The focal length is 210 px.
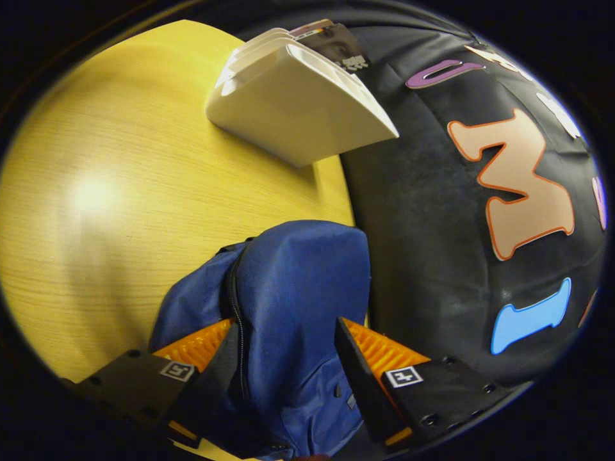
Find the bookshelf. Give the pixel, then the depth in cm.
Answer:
[294,102], 16.7 cm

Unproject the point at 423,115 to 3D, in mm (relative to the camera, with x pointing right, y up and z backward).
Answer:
(282, 317, -363)

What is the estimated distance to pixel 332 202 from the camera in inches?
16.02

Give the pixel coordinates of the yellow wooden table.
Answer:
[108,193]

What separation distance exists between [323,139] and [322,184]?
5.75 inches

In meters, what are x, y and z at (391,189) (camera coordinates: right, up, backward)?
(0.189, 0.105, -0.430)

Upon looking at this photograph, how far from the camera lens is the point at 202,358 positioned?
0.239 ft

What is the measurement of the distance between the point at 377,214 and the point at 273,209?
290 mm

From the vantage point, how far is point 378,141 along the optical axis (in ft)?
0.835

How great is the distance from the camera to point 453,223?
1.125 ft

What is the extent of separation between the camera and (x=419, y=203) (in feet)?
1.276

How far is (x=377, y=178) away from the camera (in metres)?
0.451

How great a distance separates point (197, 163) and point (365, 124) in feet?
0.641

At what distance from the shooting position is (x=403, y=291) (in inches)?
15.88

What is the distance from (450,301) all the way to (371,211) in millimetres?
295

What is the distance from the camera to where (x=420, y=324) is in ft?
1.205

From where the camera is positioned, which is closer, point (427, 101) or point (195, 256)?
point (195, 256)

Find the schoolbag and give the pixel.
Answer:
(300,282)

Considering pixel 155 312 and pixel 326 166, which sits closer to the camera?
pixel 155 312

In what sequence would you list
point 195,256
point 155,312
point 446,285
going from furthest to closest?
1. point 446,285
2. point 195,256
3. point 155,312

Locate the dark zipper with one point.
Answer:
(236, 307)
